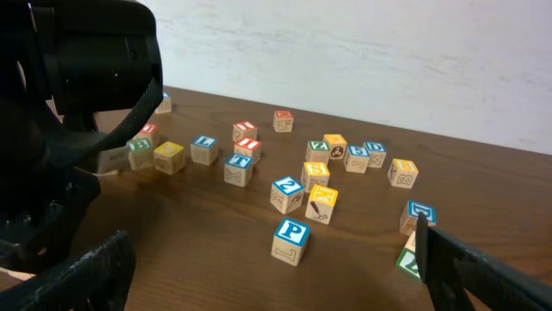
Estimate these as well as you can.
- width across the cube at pixel (294,230): 0.032 m
